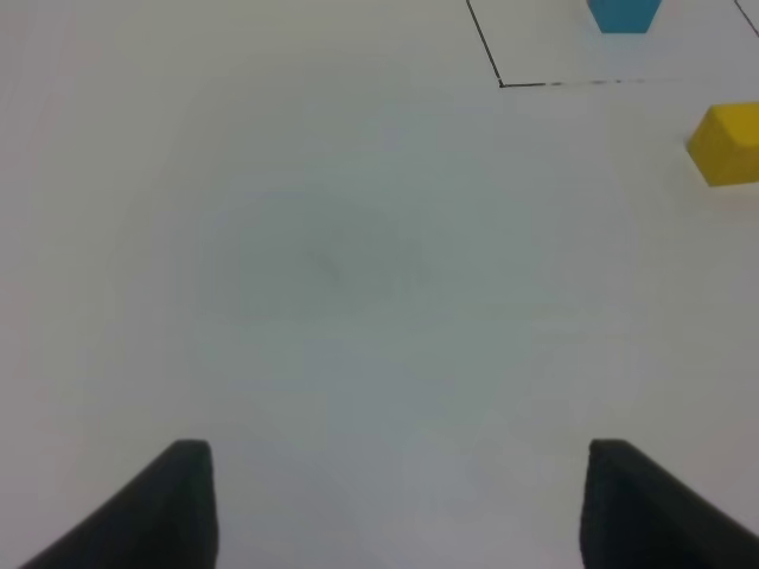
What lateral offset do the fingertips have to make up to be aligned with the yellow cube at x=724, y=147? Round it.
Best guess: 22 cm right.

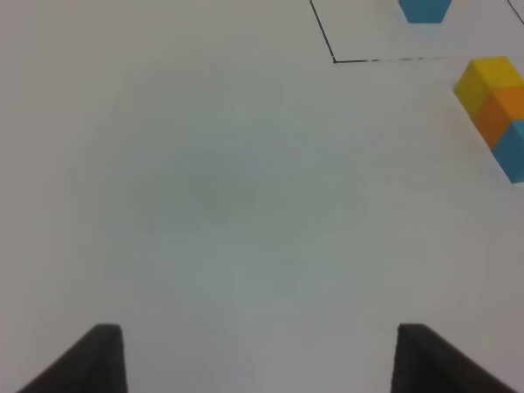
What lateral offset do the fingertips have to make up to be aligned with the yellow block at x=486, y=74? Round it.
Best guess: 21 cm right.

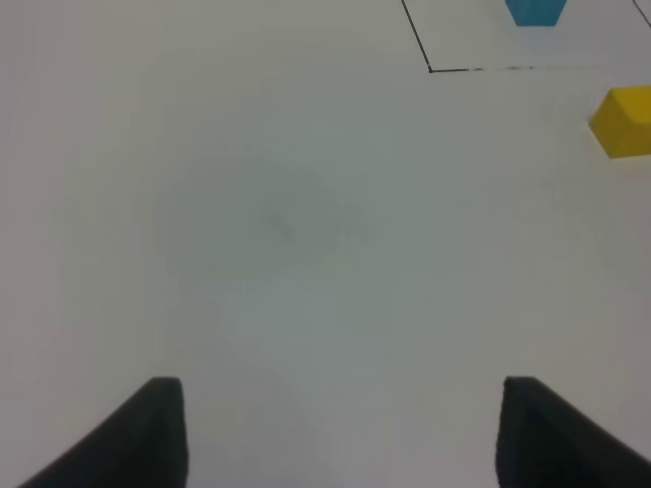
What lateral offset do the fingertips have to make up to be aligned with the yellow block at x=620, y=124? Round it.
Best guess: 22 cm right.

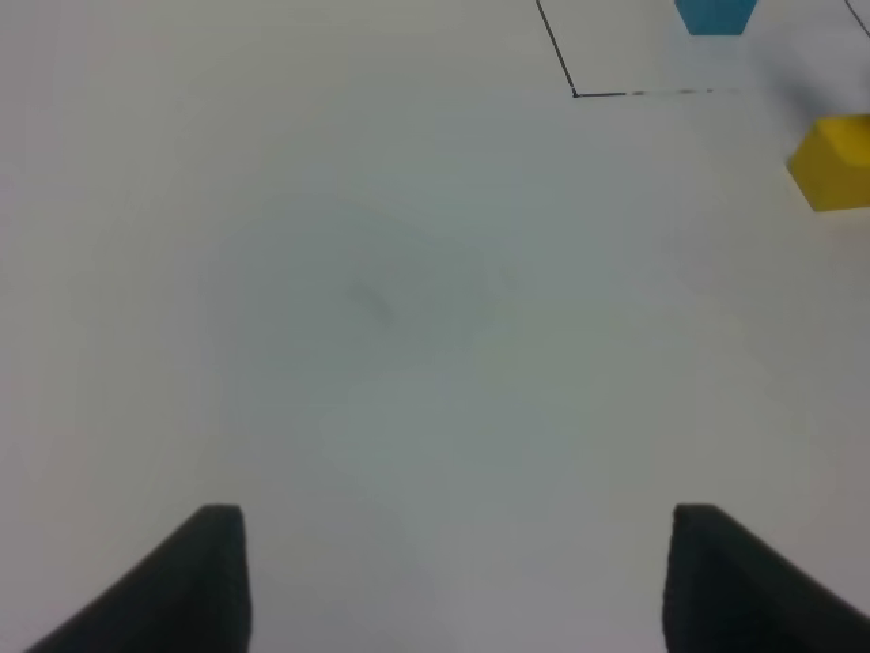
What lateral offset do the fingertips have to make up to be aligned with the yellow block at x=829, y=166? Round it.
Best guess: 22 cm right.

